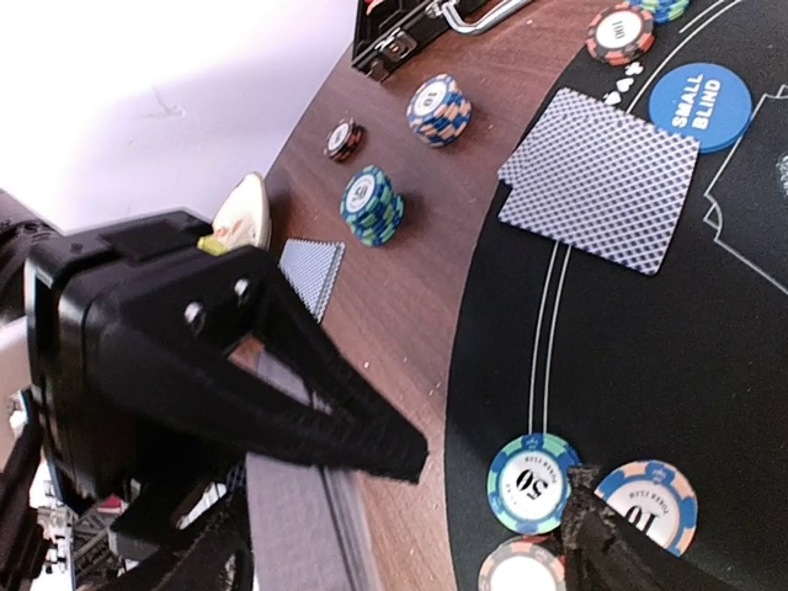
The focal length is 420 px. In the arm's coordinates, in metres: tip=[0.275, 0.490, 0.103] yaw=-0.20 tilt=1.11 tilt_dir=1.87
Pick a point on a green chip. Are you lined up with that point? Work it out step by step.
Green chip: pixel (532, 468)
Where the gripper would land if lowered straight down: (406, 516)
Offset right in the picture ≈ -0.003 m
Offset up in the picture ≈ 0.014 m
Picture right, in the arm's axes = (cos(yaw), sin(yaw)) = (cos(-0.20), sin(-0.20)) = (0.980, -0.199)
Picture up, in the arm's axes = (-sin(yaw), cos(yaw)) = (0.199, 0.980)
Move = offset right × picture right + offset up × picture up = -0.003 × (0.980, -0.199) + 0.014 × (0.199, 0.980) = (0.000, 0.014) m
New position = tip + move = (0.275, 0.490) + (0.000, 0.014) = (0.275, 0.504) m
Distance to move = √(0.000² + 0.014²) = 0.014 m
Lined up (within 0.02 m)? 0.014 < 0.02, so yes
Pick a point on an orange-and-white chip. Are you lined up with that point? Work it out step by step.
Orange-and-white chip: pixel (522, 570)
Where the gripper would land if lowered straight down: (406, 516)
Offset right in the picture ≈ -0.007 m, after correcting for the viewing angle (in raw pixels, the point is right of the landing spot)
Offset up in the picture ≈ -0.027 m
Picture right, in the arm's axes = (cos(yaw), sin(yaw)) = (cos(-0.20), sin(-0.20)) = (0.980, -0.199)
Picture up, in the arm's axes = (-sin(yaw), cos(yaw)) = (0.199, 0.980)
Move = offset right × picture right + offset up × picture up = -0.007 × (0.980, -0.199) + (-0.027) × (0.199, 0.980) = (-0.012, -0.025) m
New position = tip + move = (0.275, 0.490) + (-0.012, -0.025) = (0.263, 0.465) m
Distance to move = √((-0.012)² + (-0.025)²) = 0.028 m
Lined up (within 0.02 m)? 0.028 ≥ 0.02, so no
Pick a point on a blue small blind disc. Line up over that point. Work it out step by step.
Blue small blind disc: pixel (699, 105)
Where the gripper would land if lowered straight down: (406, 516)
Offset right in the picture ≈ 0.110 m
Offset up in the picture ≈ 0.138 m
Picture right, in the arm's axes = (cos(yaw), sin(yaw)) = (cos(-0.20), sin(-0.20)) = (0.980, -0.199)
Picture up, in the arm's axes = (-sin(yaw), cos(yaw)) = (0.199, 0.980)
Move = offset right × picture right + offset up × picture up = 0.110 × (0.980, -0.199) + 0.138 × (0.199, 0.980) = (0.135, 0.113) m
New position = tip + move = (0.275, 0.490) + (0.135, 0.113) = (0.410, 0.603) m
Distance to move = √(0.135² + 0.113²) = 0.176 m
Lined up before moving (within 0.02 m)? 0.176 ≥ 0.02, so no
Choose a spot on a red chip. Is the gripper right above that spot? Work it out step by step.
Red chip: pixel (344, 138)
Where the gripper would land if lowered straight down: (406, 516)
Offset right in the picture ≈ -0.122 m
Offset up in the picture ≈ 0.280 m
Picture right, in the arm's axes = (cos(yaw), sin(yaw)) = (cos(-0.20), sin(-0.20)) = (0.980, -0.199)
Picture up, in the arm's axes = (-sin(yaw), cos(yaw)) = (0.199, 0.980)
Move = offset right × picture right + offset up × picture up = -0.122 × (0.980, -0.199) + 0.280 × (0.199, 0.980) = (-0.064, 0.299) m
New position = tip + move = (0.275, 0.490) + (-0.064, 0.299) = (0.211, 0.789) m
Distance to move = √((-0.064)² + 0.299²) = 0.306 m
Lined up (within 0.02 m)? 0.306 ≥ 0.02, so no
